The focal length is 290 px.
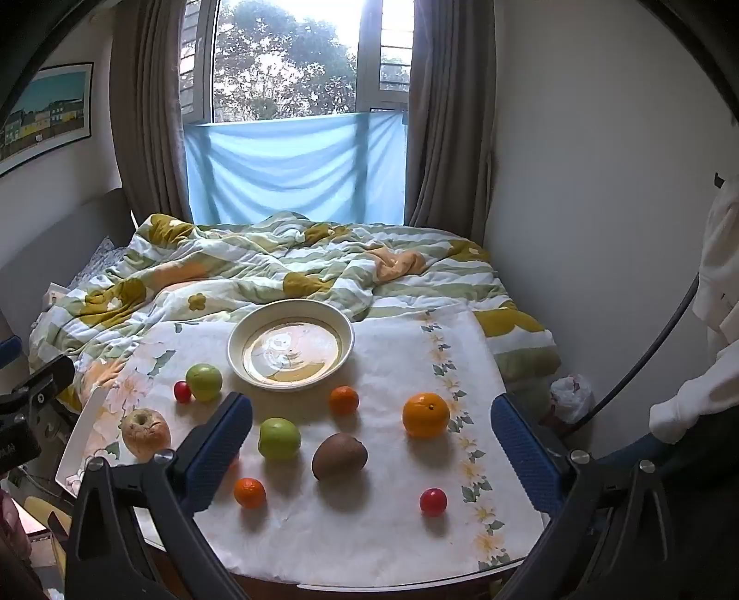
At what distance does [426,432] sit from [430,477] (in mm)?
56

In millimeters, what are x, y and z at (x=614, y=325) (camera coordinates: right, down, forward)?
(675, 27, 569)

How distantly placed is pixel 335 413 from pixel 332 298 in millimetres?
453

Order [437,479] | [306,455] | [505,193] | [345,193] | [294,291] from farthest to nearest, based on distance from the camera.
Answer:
[345,193] > [505,193] > [294,291] > [306,455] > [437,479]

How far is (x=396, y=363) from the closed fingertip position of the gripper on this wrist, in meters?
0.31

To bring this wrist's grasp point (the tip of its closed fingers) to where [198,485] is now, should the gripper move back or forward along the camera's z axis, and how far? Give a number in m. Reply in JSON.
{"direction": "back", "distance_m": 0.067}

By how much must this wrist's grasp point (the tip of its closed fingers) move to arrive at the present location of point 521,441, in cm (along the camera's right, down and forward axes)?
(5.2, 0.7, -4.8)

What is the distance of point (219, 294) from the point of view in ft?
2.71

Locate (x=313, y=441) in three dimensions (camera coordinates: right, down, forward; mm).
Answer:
(-69, 155, 321)

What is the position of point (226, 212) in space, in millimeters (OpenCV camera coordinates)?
(-882, -633, 1503)

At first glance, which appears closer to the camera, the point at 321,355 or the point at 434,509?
the point at 434,509

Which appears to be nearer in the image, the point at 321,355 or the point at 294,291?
the point at 321,355

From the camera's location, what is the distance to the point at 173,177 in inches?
45.60

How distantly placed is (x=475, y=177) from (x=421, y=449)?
4.646 ft

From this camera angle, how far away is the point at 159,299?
797mm

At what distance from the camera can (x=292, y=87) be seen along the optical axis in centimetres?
113.1

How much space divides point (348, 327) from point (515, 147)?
114.6 centimetres

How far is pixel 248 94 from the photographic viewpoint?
111.2 centimetres

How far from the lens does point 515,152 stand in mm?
981

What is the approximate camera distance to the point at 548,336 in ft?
2.00

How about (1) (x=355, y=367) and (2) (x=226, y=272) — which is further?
(2) (x=226, y=272)

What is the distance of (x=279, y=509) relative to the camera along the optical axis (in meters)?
0.25

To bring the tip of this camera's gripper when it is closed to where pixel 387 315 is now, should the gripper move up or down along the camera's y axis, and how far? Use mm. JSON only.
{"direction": "up", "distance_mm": 37}

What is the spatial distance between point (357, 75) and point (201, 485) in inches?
67.29

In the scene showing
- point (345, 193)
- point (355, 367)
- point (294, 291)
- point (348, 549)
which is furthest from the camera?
point (345, 193)

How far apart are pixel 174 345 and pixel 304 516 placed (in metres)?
0.38

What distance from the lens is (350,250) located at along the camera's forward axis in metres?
1.11
